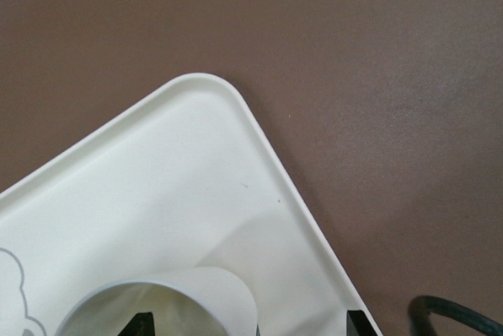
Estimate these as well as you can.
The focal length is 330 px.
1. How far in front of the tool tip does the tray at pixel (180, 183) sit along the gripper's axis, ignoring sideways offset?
1.8 inches
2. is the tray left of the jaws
Yes
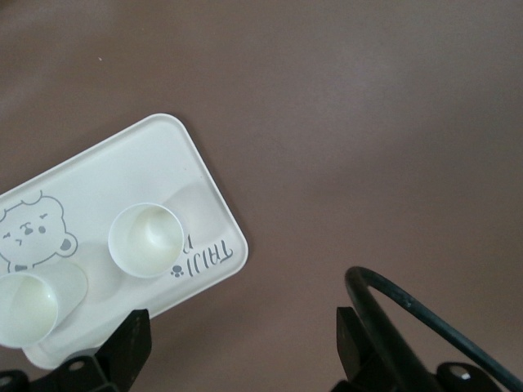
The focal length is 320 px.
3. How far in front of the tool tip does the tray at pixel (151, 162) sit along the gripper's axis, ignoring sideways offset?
9.5 inches
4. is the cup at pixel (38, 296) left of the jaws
Yes
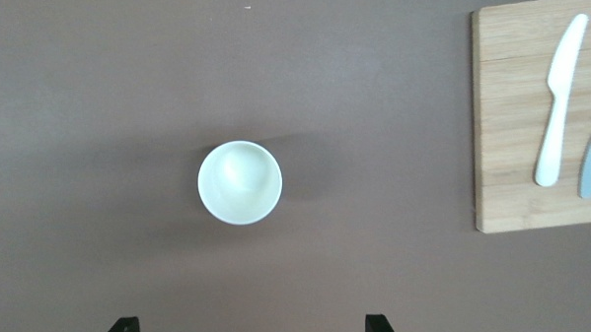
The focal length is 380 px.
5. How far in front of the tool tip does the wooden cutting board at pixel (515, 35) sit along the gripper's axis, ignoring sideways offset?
9.2 inches
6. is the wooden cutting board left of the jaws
No
